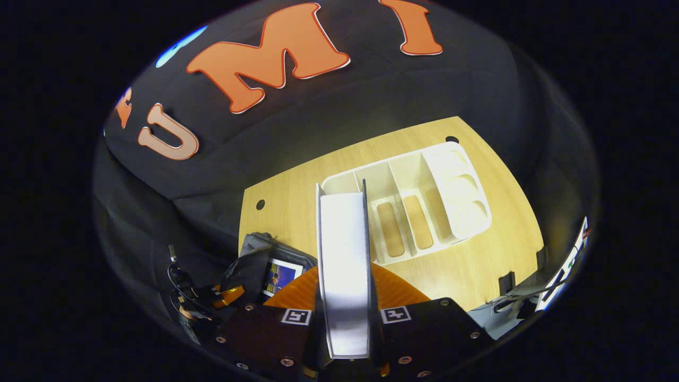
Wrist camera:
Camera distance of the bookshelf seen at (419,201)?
Roughly 47.4 cm
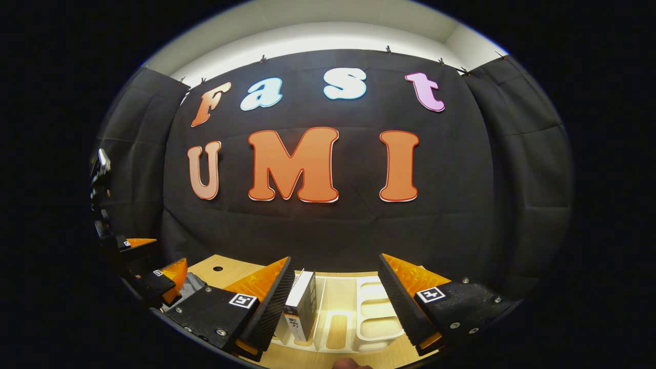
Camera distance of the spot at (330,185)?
Roughly 58.4 cm
